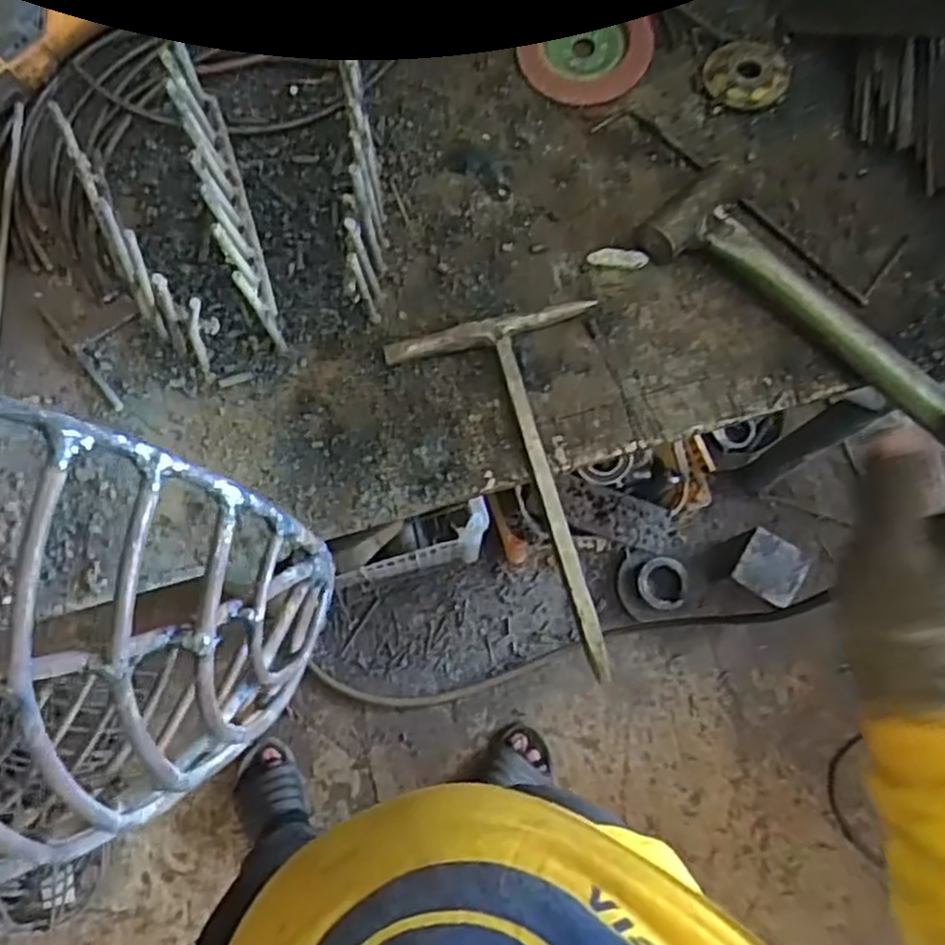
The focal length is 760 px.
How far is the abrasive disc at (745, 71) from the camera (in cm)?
51.7
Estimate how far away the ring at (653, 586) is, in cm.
125.6
